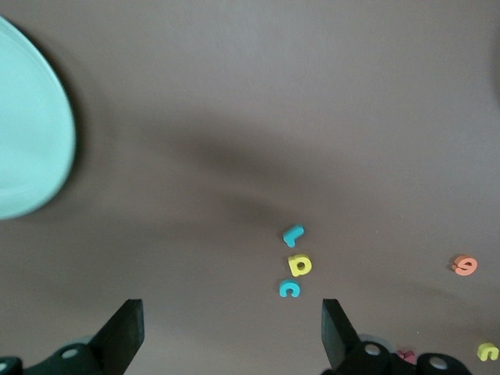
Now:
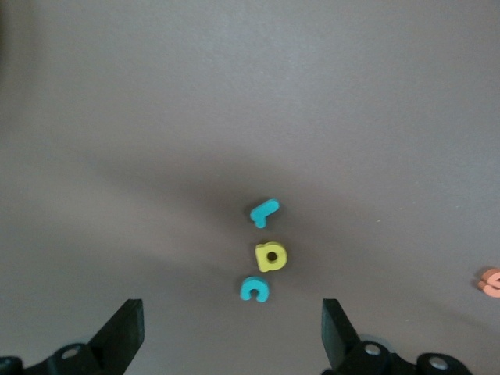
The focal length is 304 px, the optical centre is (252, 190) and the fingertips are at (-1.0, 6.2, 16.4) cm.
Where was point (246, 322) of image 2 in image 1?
[284, 311]
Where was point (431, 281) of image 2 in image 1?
[417, 269]
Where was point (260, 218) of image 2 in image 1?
[290, 240]
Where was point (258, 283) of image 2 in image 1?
[292, 284]
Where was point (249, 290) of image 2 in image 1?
[285, 289]
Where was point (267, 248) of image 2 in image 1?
[297, 260]
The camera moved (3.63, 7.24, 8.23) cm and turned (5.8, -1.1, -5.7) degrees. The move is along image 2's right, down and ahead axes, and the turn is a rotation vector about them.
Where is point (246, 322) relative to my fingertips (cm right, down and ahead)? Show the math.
Match in image 1: (284, 311)
Lens distortion: small
Without the rotation = (284, 311) rotated by (-5.8, 1.1, 5.7) degrees = (277, 352)
Shift in x = 277 − 246 = 31 px
Pixels from centre = 277 − 252 = 25 px
Depth = (focal length × move right − pixels from centre × move ahead) ÷ shift = (304 × 3.63 − 25 × 8.23) ÷ 31 = (1103.52 − 205.75) ÷ 31 = 897.77 ÷ 31 = 29.0 cm
Right of the camera = (x − centre x) × depth ÷ focal length = (246 − 252) × 29.0 ÷ 304 = -0.6 cm
Down from the camera = (y − centre y) × depth ÷ focal length = (322 − 190) × 29.0 ÷ 304 = 12.6 cm
Offset = (right, down, depth) − fingertips = (-0.6, 12.6, 29.0) − (-1.0, 6.2, 16.4) = (0.4, 6.4, 12.6) cm
Between the fingers? no
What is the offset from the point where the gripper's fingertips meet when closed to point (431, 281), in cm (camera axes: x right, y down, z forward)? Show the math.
Match in image 1: (417, 269)
Lens distortion: small
Without the rotation = (417, 269) rotated by (-5.8, 1.1, 5.7) degrees = (420, 321)
Shift in y = 321 − 281 = 40 px
Pixels from centre = 321 − 190 = 131 px
Depth = (focal length × move down − pixels from centre × move ahead) ÷ shift = (304 × 7.24 − 131 × 8.23) ÷ 40 = (2200.96 − 1078.13) ÷ 40 = 1122.83 ÷ 40 = 28.1 cm
Right of the camera ≈ 16.8 cm
Down from the camera ≈ 8.5 cm
Offset = (right, down, depth) − fingertips = (16.8, 8.5, 28.1) − (-1.0, 6.2, 16.4) = (17.8, 2.3, 11.7) cm
Between the fingers? no
